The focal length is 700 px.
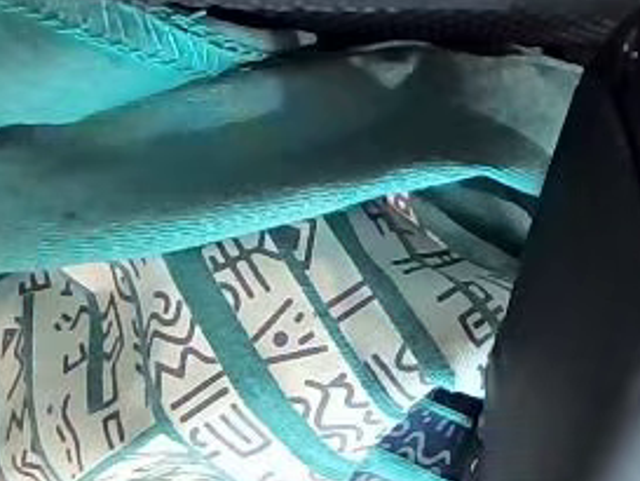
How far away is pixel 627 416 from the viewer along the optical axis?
5.2 cm

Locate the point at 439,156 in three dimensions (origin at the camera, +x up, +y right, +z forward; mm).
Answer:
(11, 16, 90)

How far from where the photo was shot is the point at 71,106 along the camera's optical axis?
0.331 feet

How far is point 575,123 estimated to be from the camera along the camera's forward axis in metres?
0.062

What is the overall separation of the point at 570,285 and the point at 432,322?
0.105 ft

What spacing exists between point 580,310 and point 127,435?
7.0 centimetres

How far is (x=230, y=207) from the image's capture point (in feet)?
0.308

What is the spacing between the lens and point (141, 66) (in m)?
0.098

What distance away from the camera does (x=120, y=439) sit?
0.347 feet

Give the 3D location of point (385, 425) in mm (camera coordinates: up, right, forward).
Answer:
(-24, 9, 94)

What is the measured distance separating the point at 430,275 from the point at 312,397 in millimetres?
22

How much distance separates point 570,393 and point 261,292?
4.8 cm

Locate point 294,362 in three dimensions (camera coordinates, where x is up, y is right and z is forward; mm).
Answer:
(-16, -3, 96)

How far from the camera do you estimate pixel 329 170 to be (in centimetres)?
9.2

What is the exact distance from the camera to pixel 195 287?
99 millimetres

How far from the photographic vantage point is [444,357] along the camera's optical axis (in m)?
0.090

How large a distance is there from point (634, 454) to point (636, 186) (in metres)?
0.021
